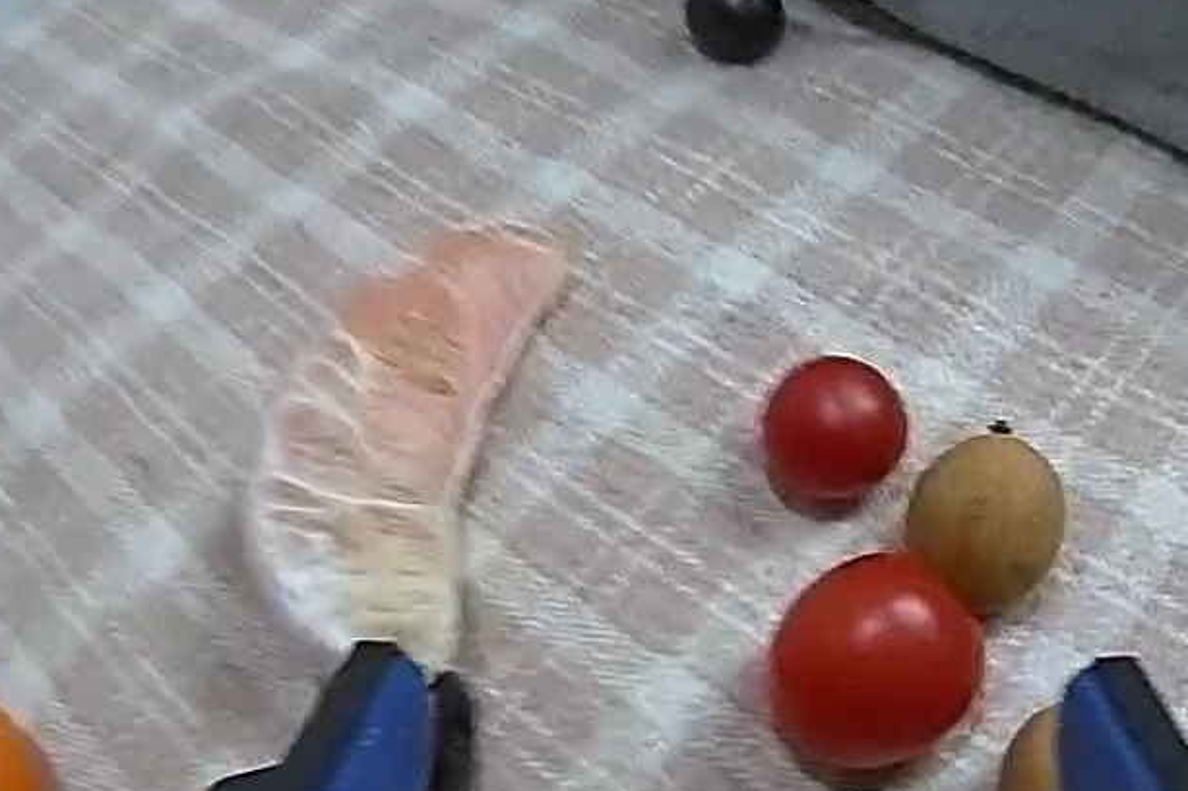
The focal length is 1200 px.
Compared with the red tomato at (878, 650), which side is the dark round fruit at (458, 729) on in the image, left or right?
left
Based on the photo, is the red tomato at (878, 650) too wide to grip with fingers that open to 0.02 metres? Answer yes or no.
Yes.
